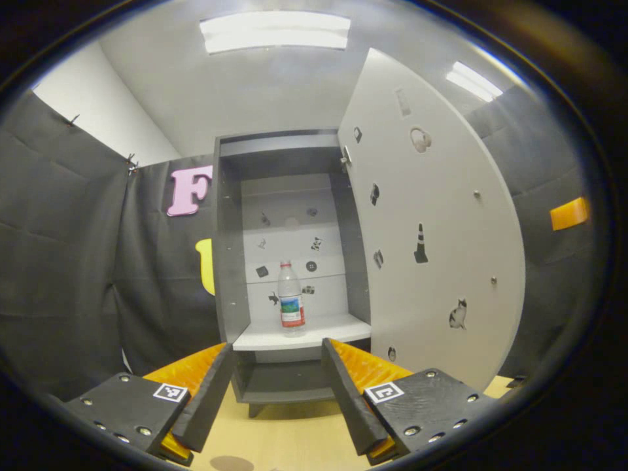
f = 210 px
- the red-and-blue label seen at (290, 301) camera range (meters): 0.505
- the grey cabinet door seen at (436, 216) z distance from camera (meters): 0.232
- point-to-point distance the red-and-blue label seen at (290, 301)–the grey cabinet door seen at (436, 216) (meters): 0.408
- farther item, the spot at (122, 264) vs the spot at (369, 179): spot at (122, 264)
- the spot at (326, 303) distance from lens (meters): 0.724
- d(the spot at (379, 215), the spot at (146, 154)) (meters): 2.385
